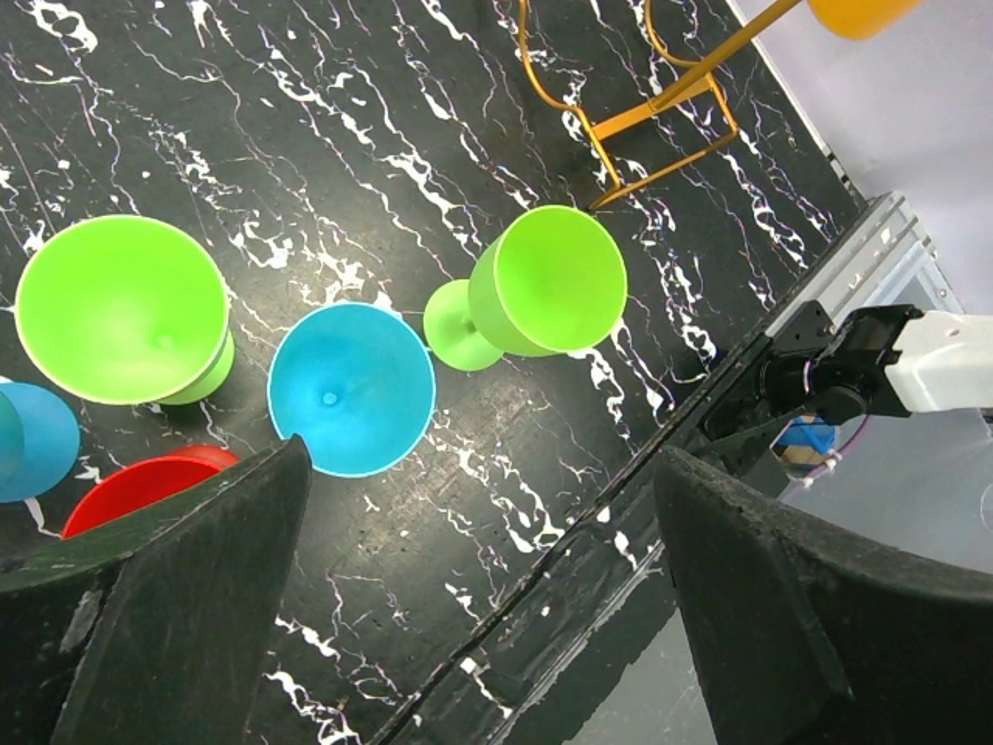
- The arm must reach the green cup at (546,291), starting from the red cup at (146,481); which direction across the image is that, left or right?
- Right
- Which side of the green cup at (546,291) is its far side from the gripper, left or right, as the camera sees it?
- Right
- If a point cloud filter discards everything beyond a cutoff distance, which of the red cup at (146,481) or the green cup at (546,291) could survive while the other is cut?
- The red cup
